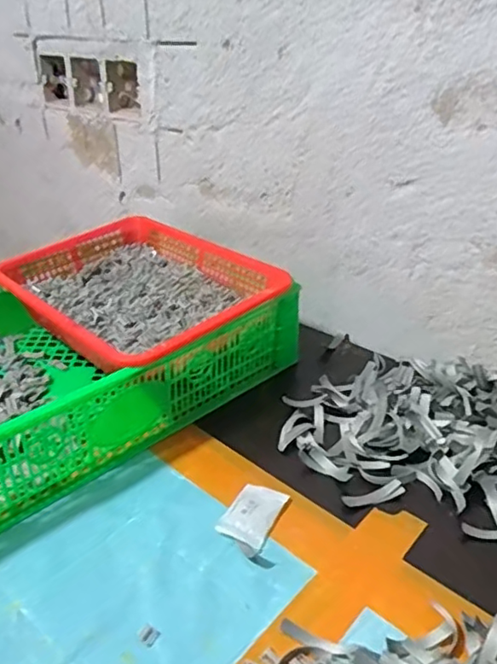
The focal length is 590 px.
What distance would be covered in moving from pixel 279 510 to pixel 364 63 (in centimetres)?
44.1

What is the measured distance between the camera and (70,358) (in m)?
0.683

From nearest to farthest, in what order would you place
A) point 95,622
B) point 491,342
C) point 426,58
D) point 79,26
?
point 95,622 < point 426,58 < point 491,342 < point 79,26

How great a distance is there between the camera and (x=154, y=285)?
722 millimetres

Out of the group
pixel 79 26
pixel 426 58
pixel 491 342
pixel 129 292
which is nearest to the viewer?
pixel 426 58

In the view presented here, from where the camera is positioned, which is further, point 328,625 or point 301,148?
point 301,148

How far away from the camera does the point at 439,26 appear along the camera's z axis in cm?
55.2

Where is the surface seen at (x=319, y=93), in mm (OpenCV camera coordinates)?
(75, -255, 653)

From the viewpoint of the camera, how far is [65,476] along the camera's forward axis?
1.685 ft

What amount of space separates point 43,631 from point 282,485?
22.9cm

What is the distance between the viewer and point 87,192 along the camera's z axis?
1.025 meters

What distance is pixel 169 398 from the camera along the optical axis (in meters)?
0.575

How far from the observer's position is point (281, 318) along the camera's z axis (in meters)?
0.661

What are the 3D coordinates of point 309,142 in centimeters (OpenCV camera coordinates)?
(6.8, -21.2, 68.1)

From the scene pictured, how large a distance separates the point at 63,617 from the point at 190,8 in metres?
0.669

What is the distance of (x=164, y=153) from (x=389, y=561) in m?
0.619

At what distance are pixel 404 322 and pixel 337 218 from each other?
0.143 metres

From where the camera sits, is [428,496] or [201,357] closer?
[428,496]

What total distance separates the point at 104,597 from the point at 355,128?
1.684ft

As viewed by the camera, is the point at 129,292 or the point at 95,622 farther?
the point at 129,292

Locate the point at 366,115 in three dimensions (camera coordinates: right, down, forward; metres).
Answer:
(0.120, -0.221, 0.625)

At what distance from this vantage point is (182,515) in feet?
1.625

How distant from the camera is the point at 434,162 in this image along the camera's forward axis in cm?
60.3
